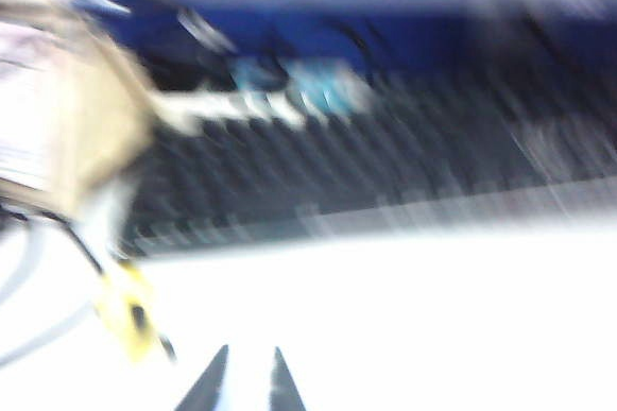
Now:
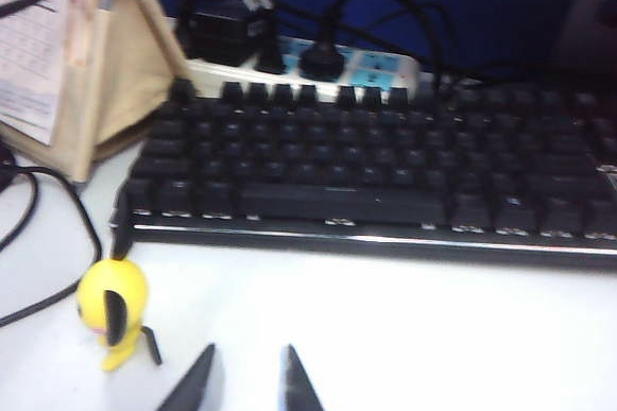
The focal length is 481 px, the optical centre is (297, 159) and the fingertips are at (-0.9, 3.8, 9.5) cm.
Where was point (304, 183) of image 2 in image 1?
[281, 195]
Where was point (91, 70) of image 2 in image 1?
[68, 115]
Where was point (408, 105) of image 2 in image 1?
[353, 110]
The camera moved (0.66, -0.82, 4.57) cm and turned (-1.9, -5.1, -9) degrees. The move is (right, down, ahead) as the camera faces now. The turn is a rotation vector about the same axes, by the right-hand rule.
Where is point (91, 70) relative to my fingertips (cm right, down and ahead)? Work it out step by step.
In image 1: (68, 115)
Lens distortion: small
Without the rotation = (68, 115) rotated by (1.9, 5.1, 9) degrees = (128, 70)
Shift in x = 128 - 91 = 37 px
Pixels from centre = 128 - 297 = -169 px
Depth = (focal length · move right - pixels from centre · move ahead) / shift = (481 · 0.66 - (-169) · 4.57) / 37 = (317.46 - (-772.33)) / 37 = 1089.79 / 37 = 29.5 cm
Right of the camera = (x - centre x) · depth / focal length = (91 - 297) · 29.5 / 481 = -12.6 cm
Down from the camera = (y - centre y) · depth / focal length = (70 - 159) · 29.5 / 481 = -5.5 cm
Offset = (right, down, depth) - fingertips = (-12.6, -5.5, 29.5) - (-0.9, 3.8, 9.5) = (-11.7, -9.3, 20.0) cm
Between the fingers? no
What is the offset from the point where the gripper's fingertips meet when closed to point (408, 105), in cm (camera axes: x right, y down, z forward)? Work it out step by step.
In image 1: (353, 110)
Lens distortion: small
Without the rotation = (353, 110) rotated by (1.9, 5.1, 9) degrees = (406, 106)
Shift in x = 406 - 408 = -2 px, too small to triangulate
Estimated depth ≈ 33.8 cm
Right of the camera = (x - centre x) · depth / focal length = (408 - 297) · 33.8 / 481 = 7.8 cm
Down from the camera = (y - centre y) · depth / focal length = (105 - 159) · 33.8 / 481 = -3.8 cm
Offset = (right, down, depth) - fingertips = (7.8, -3.8, 33.8) - (-0.9, 3.8, 9.5) = (8.7, -7.6, 24.3) cm
Between the fingers? no
